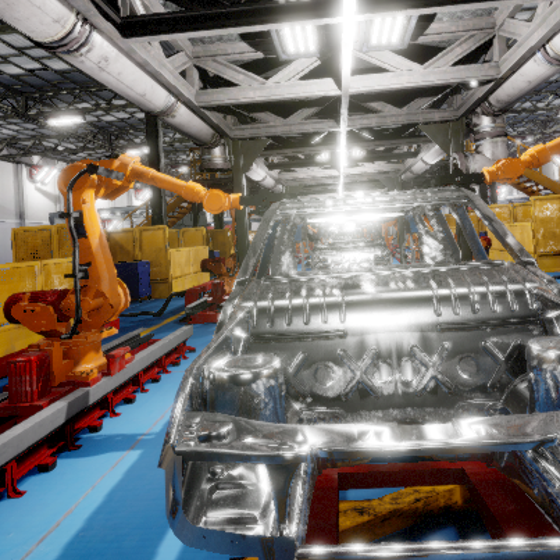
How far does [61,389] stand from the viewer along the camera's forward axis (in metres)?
4.23

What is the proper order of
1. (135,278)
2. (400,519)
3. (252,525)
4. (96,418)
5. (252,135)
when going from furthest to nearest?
1. (135,278)
2. (252,135)
3. (96,418)
4. (400,519)
5. (252,525)

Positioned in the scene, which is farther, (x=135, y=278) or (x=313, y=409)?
(x=135, y=278)

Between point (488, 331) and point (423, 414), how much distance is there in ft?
1.65

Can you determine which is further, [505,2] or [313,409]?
[505,2]

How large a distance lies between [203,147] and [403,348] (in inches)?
255

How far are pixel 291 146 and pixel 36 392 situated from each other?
7.08m

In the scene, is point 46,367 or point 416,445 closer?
point 416,445

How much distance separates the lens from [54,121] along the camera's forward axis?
20416 millimetres

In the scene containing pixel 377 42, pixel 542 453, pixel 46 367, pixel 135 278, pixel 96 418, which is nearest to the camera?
pixel 542 453

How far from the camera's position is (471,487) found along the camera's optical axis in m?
2.25

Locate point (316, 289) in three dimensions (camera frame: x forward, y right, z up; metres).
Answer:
(2.38, 0.20, -0.04)

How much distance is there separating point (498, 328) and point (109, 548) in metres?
2.33

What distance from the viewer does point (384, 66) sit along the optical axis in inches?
209

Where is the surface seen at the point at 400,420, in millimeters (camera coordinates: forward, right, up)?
(2166, 578, -645)

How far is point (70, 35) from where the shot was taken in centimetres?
339

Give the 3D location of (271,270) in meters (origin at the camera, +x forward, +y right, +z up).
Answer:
(4.38, -0.07, 0.12)

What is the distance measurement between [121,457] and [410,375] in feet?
8.30

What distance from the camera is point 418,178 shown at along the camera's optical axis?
55.3ft

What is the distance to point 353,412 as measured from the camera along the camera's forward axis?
2.20 metres

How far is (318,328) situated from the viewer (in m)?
2.25

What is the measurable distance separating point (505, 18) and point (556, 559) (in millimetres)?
5557

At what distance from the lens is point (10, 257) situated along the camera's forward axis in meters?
30.7
